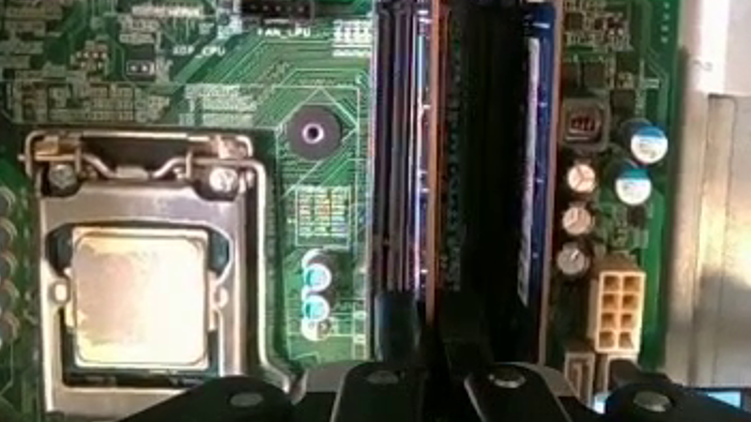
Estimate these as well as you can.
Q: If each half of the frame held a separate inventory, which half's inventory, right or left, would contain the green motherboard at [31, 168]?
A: left
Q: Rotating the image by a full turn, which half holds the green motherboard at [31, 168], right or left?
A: left
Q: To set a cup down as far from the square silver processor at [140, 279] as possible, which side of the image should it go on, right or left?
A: right
